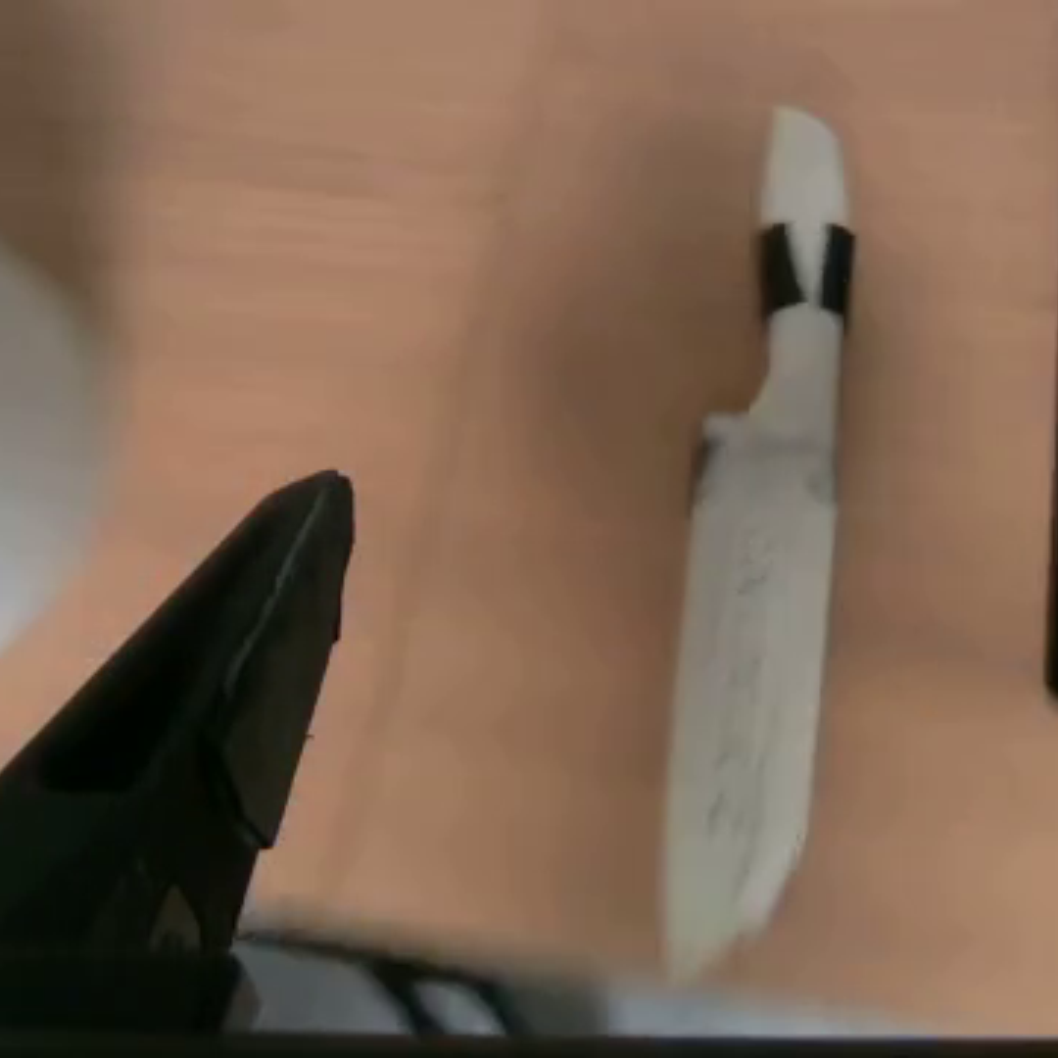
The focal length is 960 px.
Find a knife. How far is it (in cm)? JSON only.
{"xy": [759, 630], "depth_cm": 28.4}
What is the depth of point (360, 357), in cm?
33.7
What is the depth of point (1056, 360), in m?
0.326
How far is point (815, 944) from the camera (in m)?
0.269
